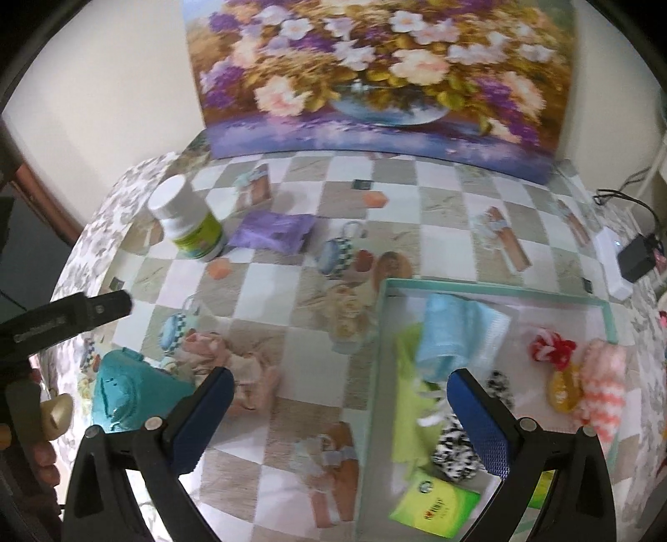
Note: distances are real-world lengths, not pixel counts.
Q: distance between the spot at pixel [252, 280] and the spot at pixel [449, 222]?
Straight line: 23.6 centimeters.
Q: distance between the spot at pixel [407, 268] and the spot at pixel [479, 488]?
Straight line: 23.1 centimeters.
Q: distance between the spot at pixel [385, 197] and the spot at pixel [280, 383]?
Straight line: 24.3 centimeters.
